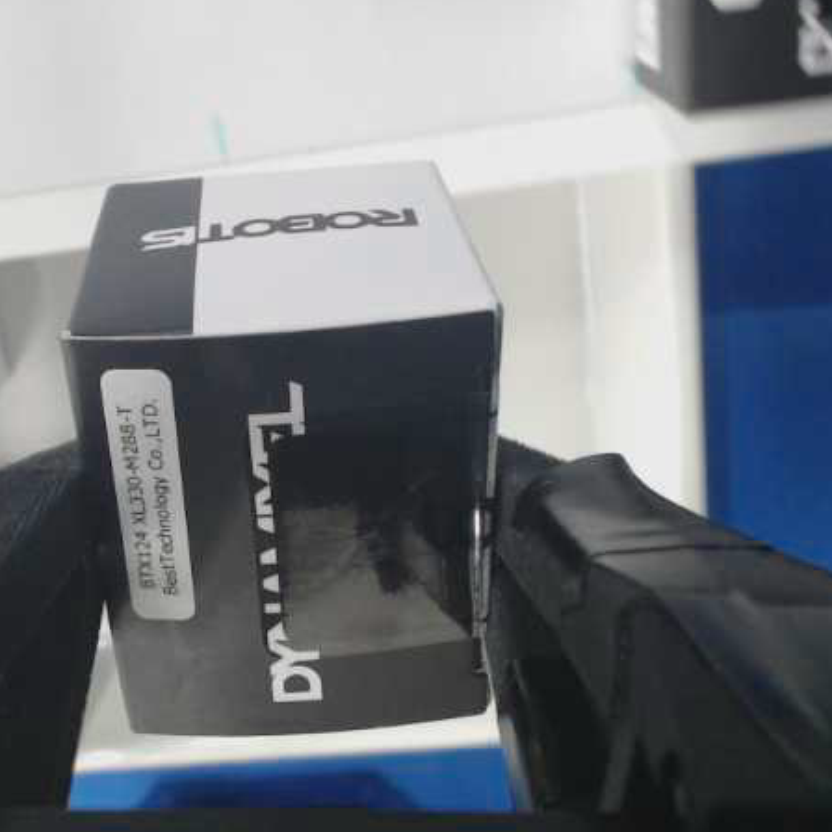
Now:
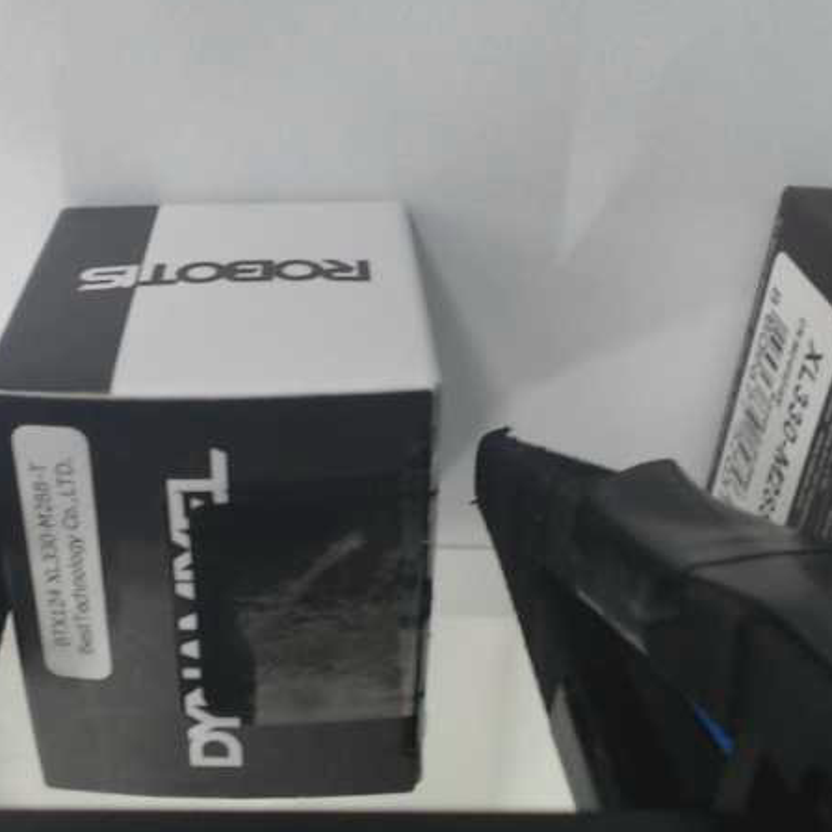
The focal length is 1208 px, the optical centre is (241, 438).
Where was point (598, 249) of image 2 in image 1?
out of view
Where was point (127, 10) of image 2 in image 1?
out of view
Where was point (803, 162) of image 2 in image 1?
out of view
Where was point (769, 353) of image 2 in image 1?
out of view
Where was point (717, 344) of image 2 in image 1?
out of view
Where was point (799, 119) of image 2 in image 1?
out of view
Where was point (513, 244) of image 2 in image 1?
out of view
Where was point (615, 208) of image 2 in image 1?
out of view
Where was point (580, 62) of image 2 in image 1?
out of view
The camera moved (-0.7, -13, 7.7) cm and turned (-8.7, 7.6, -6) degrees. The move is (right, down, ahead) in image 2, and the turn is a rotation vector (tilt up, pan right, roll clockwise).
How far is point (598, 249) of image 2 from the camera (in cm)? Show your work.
Match in image 1: out of view, so can't triangulate
Depth ≈ 17.0 cm
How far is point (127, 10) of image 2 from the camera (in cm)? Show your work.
Match in image 1: out of view, so can't triangulate
Depth ≈ 15.6 cm
